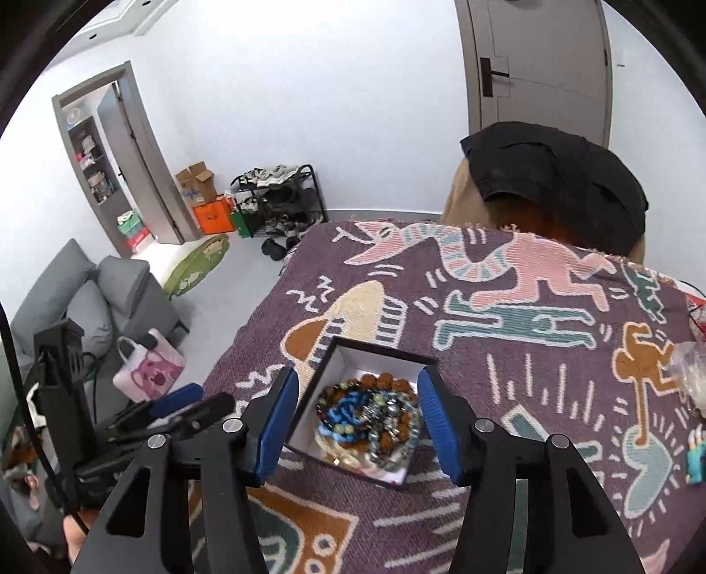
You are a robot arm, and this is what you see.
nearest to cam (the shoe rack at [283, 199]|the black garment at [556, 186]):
The black garment.
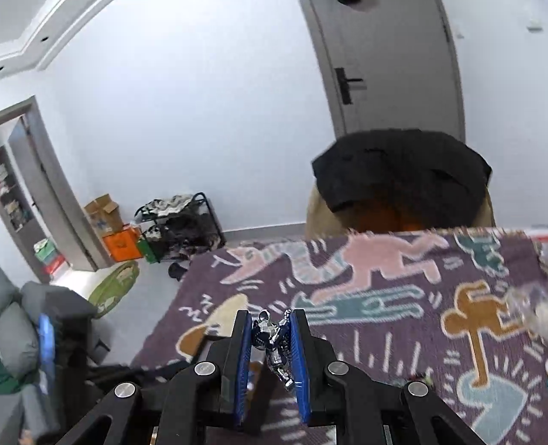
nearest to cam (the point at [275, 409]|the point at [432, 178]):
The point at [275, 409].
